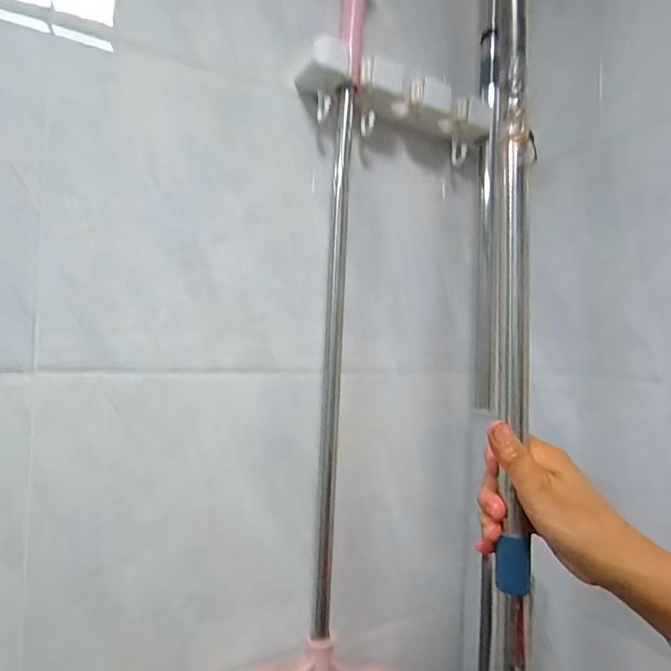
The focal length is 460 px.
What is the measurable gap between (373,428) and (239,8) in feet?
1.59

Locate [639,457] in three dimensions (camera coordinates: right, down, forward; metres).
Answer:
(0.357, 0.143, 0.545)

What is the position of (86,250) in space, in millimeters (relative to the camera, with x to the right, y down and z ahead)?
(-220, -75, 409)

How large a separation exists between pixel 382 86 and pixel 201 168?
0.22 m

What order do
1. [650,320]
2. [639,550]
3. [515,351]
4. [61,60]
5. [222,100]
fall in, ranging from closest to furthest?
[639,550] < [515,351] < [61,60] < [222,100] < [650,320]

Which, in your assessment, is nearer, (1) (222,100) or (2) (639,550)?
(2) (639,550)

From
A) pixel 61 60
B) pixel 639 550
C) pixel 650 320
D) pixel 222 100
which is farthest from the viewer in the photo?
pixel 650 320

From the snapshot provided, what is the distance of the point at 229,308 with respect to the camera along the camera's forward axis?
46.6 centimetres

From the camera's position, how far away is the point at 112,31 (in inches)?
16.55

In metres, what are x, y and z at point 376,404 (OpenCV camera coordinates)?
(0.049, 0.084, 0.562)

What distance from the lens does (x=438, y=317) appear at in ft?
1.99

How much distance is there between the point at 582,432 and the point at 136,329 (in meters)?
0.55

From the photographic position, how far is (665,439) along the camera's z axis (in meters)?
0.52

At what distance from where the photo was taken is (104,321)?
41.4cm

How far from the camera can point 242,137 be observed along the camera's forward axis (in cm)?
47.6

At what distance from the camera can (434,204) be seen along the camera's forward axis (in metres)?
0.60

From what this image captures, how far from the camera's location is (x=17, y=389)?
0.38 meters

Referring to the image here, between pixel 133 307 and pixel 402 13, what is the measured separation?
1.613 feet

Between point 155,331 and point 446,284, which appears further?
point 446,284

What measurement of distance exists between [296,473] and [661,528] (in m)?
0.42

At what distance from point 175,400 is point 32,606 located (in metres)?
0.20

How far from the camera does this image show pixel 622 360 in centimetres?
56.1

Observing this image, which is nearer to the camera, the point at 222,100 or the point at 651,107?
the point at 222,100
